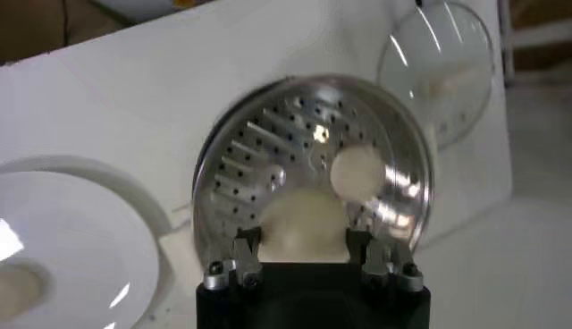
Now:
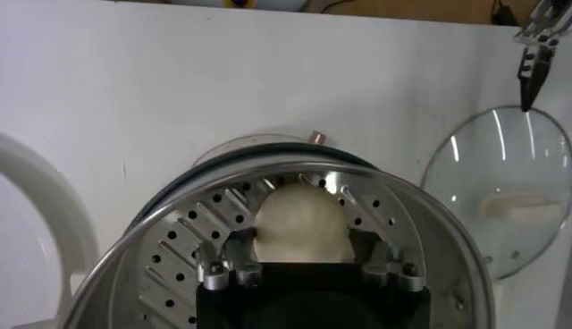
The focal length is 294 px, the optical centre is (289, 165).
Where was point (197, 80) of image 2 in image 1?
[189, 68]
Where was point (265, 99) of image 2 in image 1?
[242, 65]
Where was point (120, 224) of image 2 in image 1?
[175, 191]
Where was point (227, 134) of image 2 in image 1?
[225, 100]
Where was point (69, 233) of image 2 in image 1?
[144, 209]
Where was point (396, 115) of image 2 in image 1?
[340, 43]
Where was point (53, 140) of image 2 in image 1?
[108, 147]
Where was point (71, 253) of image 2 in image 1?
[151, 221]
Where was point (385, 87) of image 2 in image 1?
[325, 24]
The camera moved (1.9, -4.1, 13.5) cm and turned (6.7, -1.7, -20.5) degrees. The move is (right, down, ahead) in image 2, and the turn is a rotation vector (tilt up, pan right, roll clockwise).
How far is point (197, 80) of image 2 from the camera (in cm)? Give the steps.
Match in image 1: (189, 68)
Lens distortion: small
Without the rotation = (189, 68) rotated by (-6.7, 1.7, 20.5) degrees = (234, 79)
Disparity in x = 234 - 197 = 37 px
Pixels from centre = 234 - 289 = -55 px
Depth = (focal length · move right - pixels from centre · move ahead) / disparity = (294 · 1.9 - (-55) · 13.5) / 37 = (558.6 - (-742.5)) / 37 = 1301.1 / 37 = 35.2 cm
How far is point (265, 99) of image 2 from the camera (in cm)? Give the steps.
Match in image 1: (242, 65)
Lens distortion: small
Without the rotation = (242, 65) rotated by (-6.7, 1.7, 20.5) degrees = (283, 93)
Disparity in x = 283 - 265 = 18 px
Pixels from centre = 283 - 289 = -6 px
Depth = (focal length · move right - pixels from centre · move ahead) / disparity = (294 · 1.9 - (-6) · 13.5) / 18 = (558.6 - (-81)) / 18 = 639.6 / 18 = 35.5 cm
